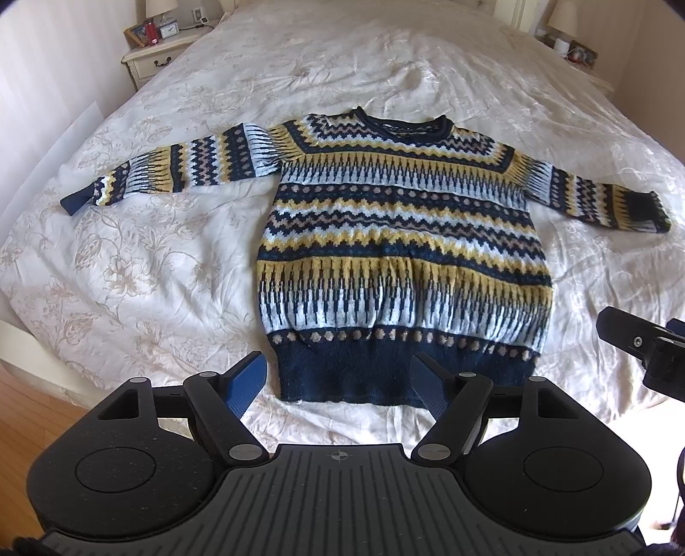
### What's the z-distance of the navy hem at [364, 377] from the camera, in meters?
The z-distance from the camera to the navy hem at [364, 377] is 0.330 m.

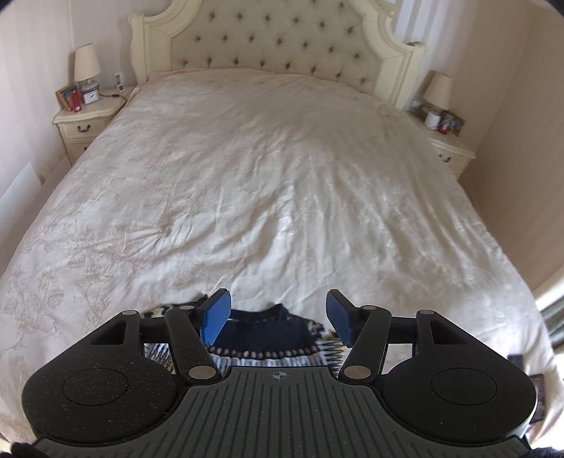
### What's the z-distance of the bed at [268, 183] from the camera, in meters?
The z-distance from the camera to the bed at [268, 183] is 0.799 m.

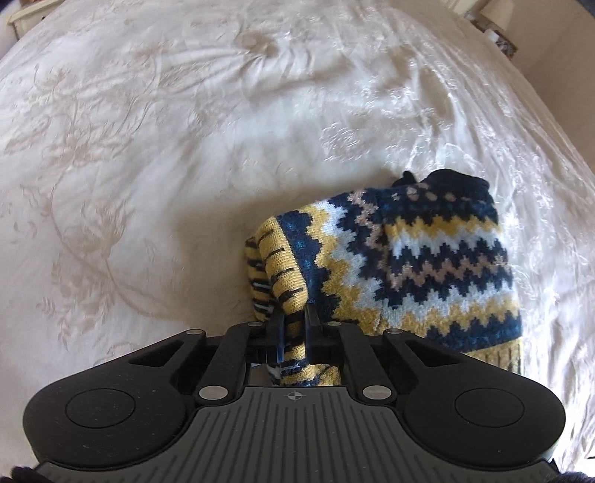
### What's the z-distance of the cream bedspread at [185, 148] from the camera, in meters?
The z-distance from the camera to the cream bedspread at [185, 148] is 0.186 m.

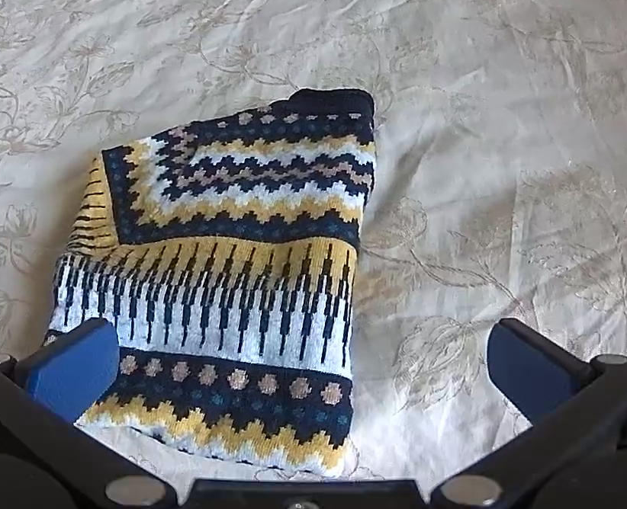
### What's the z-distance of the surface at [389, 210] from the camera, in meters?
The z-distance from the camera to the surface at [389, 210] is 0.392 m.

